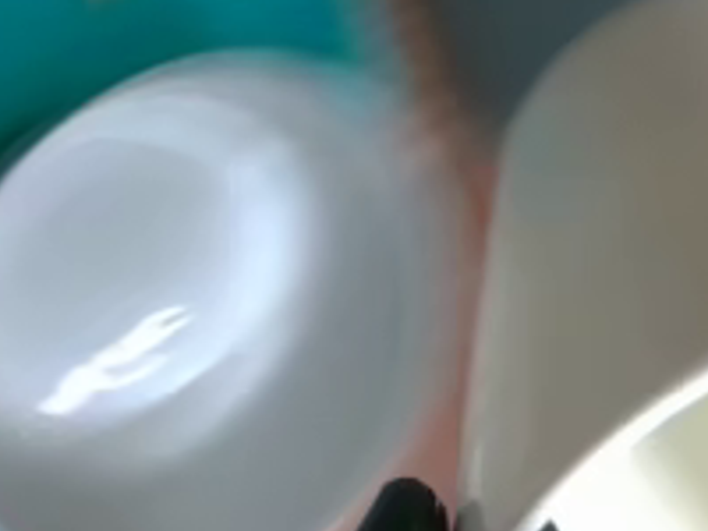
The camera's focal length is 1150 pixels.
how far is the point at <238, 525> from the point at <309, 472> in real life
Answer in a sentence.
distance from the point at <309, 472> to the point at <238, 525> is roughly 21mm

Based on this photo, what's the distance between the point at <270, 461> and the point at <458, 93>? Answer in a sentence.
The vector from the point at <270, 461> to the point at <458, 93> has a length of 111mm.

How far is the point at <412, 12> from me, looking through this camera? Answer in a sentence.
The depth at the point at <412, 12> is 304mm.

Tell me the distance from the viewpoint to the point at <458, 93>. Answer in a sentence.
From the viewpoint of this photo, the point at <458, 93> is 319mm away.

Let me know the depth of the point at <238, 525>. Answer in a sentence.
The depth at the point at <238, 525> is 277mm.

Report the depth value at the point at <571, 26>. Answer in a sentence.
Seen from the camera, the point at <571, 26> lies at a depth of 265mm.

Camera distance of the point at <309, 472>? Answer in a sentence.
The distance from the camera to the point at <309, 472> is 285mm.

